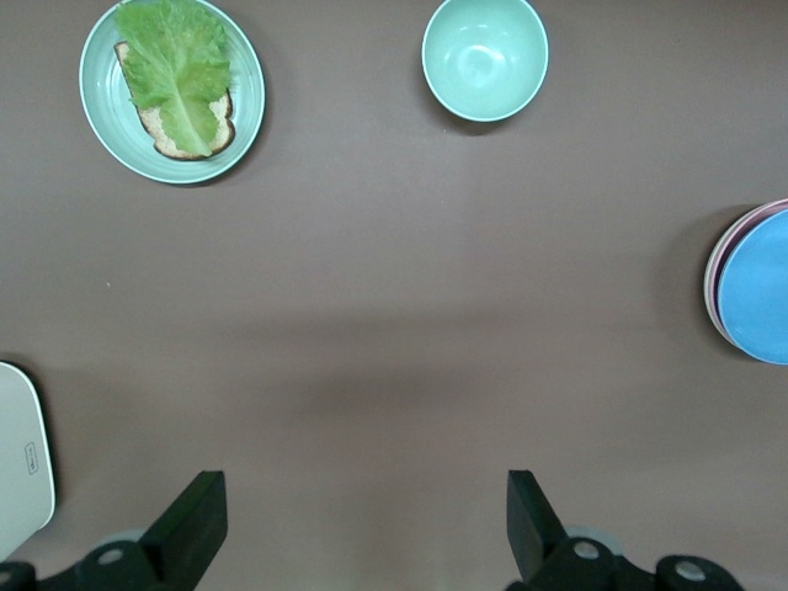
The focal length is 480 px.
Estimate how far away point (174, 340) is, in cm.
59.7
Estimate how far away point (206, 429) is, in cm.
62.0
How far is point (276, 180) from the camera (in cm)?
56.7
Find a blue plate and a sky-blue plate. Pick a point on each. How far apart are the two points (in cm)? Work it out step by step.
Blue plate: pixel (754, 280), depth ≈ 60.3 cm
Sky-blue plate: pixel (111, 111), depth ≈ 53.7 cm
Difference in the image plane ≈ 80.2 cm
Depth difference = 60.3 - 53.7 = 6.6 cm
Total distance = sqrt(difference in the image plane^2 + depth difference^2) = sqrt(80.2^2 + 6.6^2) = 80.5 cm
